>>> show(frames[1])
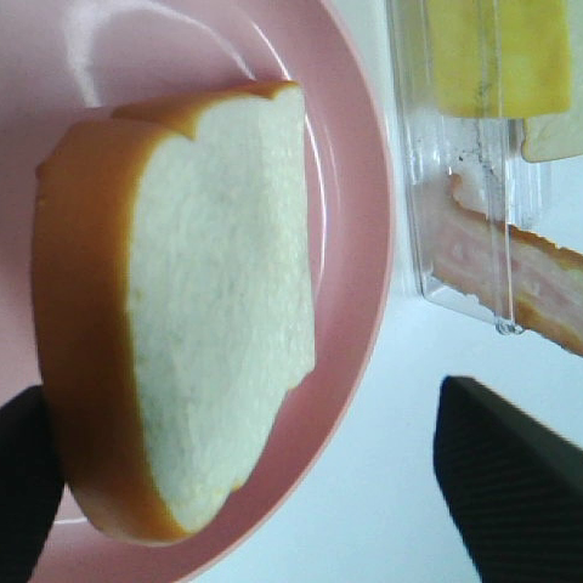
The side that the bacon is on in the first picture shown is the right.
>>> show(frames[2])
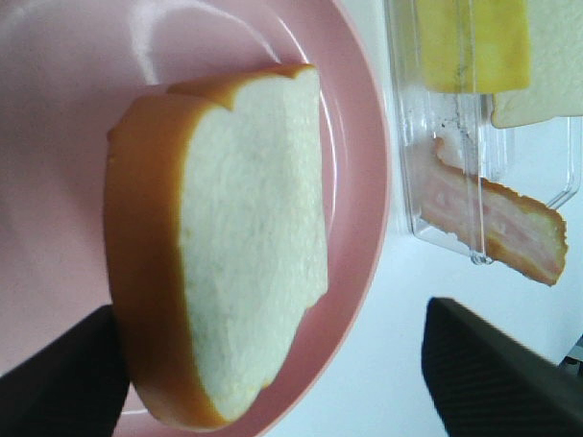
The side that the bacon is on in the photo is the right.
